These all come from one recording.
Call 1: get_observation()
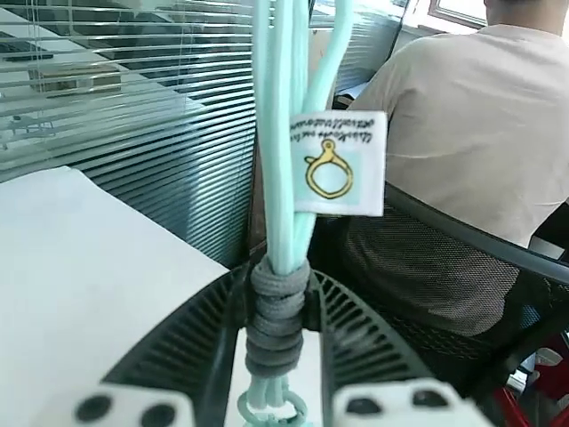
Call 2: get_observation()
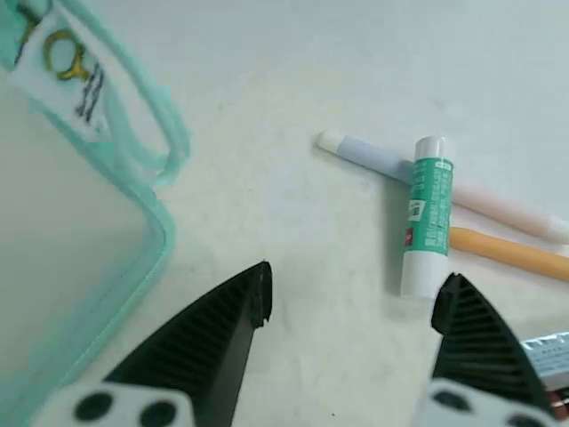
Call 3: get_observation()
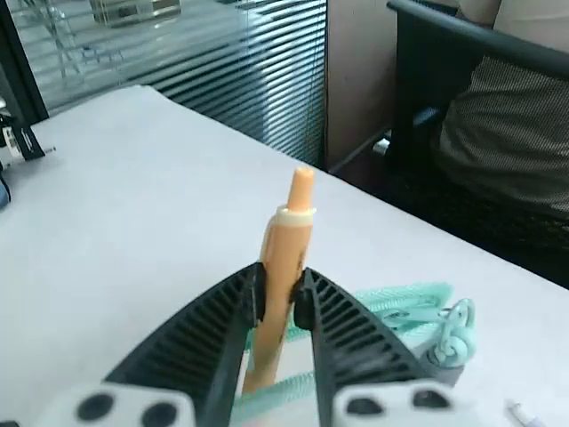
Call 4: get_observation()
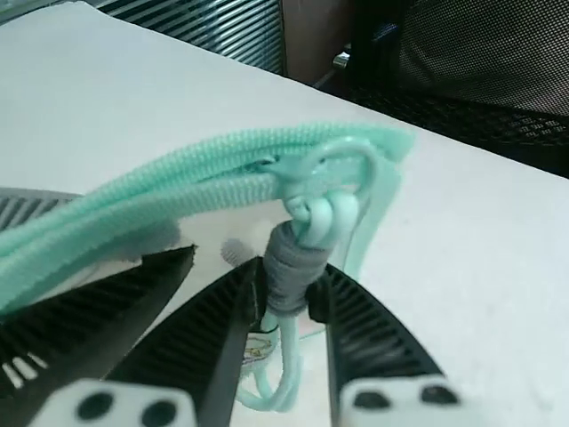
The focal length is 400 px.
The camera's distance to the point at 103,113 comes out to 46.9cm.
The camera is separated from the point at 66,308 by 11.2cm.
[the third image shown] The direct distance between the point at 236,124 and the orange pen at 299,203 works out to 106.0cm.
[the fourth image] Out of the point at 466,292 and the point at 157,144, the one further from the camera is the point at 157,144.
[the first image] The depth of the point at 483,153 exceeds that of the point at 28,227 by 12.2cm.
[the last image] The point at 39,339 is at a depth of 10.2cm.
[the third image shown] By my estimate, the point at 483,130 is 76.7cm from the camera.
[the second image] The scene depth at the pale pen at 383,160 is 23.2cm.
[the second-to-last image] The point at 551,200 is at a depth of 73.8cm.
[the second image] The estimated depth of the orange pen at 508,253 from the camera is 20.6cm.
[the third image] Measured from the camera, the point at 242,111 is 114.5cm away.
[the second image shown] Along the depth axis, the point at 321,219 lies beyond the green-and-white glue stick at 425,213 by 3.0cm.
